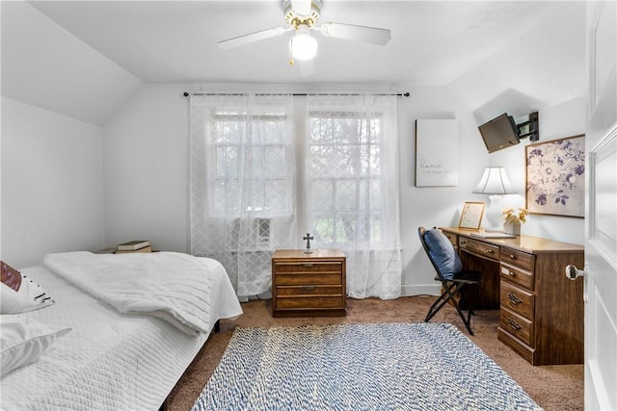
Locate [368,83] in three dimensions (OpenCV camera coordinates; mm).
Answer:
(678, -1377, 3398)

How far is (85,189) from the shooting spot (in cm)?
312

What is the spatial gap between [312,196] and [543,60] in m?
2.29

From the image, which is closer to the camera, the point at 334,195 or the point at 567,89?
the point at 567,89

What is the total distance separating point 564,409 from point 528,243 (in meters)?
1.15

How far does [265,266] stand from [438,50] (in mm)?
2679

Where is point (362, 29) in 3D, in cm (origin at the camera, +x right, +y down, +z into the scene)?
(32, -104, 178)

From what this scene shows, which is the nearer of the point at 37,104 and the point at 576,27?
the point at 576,27

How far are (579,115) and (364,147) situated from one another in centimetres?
180

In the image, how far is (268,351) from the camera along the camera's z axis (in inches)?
88.8

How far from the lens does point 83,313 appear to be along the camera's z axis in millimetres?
1498

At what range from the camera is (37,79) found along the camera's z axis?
7.75 feet

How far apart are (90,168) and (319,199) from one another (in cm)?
246

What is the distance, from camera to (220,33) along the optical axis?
2.32 meters

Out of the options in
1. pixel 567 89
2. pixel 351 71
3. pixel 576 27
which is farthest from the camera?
pixel 351 71

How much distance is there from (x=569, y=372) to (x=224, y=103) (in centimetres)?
369

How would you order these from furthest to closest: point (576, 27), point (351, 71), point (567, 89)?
point (351, 71) > point (567, 89) > point (576, 27)

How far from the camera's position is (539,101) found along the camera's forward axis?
267 centimetres

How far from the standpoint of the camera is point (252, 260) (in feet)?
11.0

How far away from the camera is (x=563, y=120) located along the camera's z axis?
2514mm

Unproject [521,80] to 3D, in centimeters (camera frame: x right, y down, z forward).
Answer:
(186, -110, 265)

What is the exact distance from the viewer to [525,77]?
2.59 metres

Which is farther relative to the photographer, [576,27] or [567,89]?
[567,89]
